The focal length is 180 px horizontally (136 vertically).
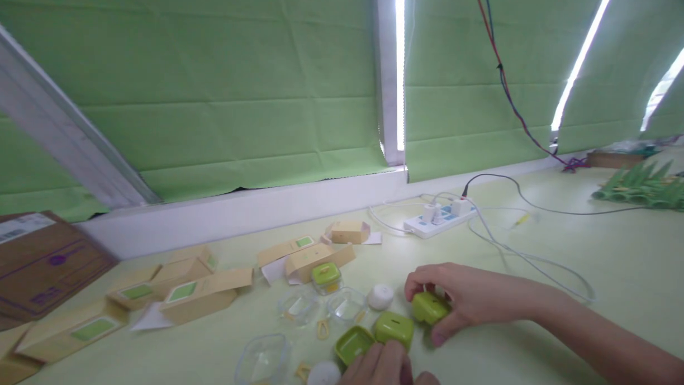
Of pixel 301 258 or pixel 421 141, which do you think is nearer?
pixel 301 258

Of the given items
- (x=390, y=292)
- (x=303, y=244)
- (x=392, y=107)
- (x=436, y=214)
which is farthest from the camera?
(x=392, y=107)

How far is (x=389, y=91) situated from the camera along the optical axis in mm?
543

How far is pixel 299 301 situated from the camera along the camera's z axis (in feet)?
0.972

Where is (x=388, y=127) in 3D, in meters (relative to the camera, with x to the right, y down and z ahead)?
(0.154, -0.283, 0.597)

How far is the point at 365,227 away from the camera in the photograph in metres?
0.433

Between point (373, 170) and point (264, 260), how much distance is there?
19.90 inches

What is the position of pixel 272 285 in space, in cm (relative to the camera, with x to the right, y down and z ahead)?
(-12.5, 22.5, 33.4)

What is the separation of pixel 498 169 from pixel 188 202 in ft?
3.457

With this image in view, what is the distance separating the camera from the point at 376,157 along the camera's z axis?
0.671 m

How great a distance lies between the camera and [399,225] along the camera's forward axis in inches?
18.32

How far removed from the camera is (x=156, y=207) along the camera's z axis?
0.503m

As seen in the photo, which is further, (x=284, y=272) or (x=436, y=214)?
(x=436, y=214)

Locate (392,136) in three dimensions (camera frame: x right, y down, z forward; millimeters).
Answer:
(175, -253, 614)

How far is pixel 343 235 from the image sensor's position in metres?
0.419

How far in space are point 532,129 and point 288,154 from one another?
0.939m

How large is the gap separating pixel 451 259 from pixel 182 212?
635 millimetres

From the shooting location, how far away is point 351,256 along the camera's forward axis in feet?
1.214

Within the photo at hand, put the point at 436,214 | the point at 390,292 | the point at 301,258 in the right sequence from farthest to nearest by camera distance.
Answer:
1. the point at 436,214
2. the point at 301,258
3. the point at 390,292

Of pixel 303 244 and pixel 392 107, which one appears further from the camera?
pixel 392 107

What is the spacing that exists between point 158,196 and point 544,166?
4.768ft

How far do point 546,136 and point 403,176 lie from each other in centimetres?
72.7

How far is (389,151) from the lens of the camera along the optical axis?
2.083 ft
